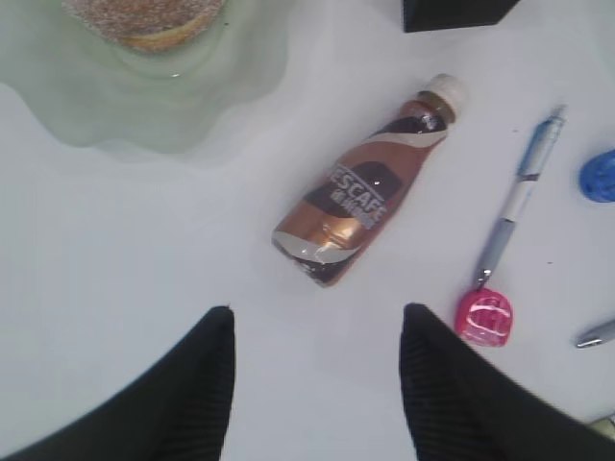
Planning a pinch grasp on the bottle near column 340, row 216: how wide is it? The bottle near column 340, row 216 measures 47 millimetres across.
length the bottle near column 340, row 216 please The span of the bottle near column 340, row 216 along its longest direction is 174 millimetres.
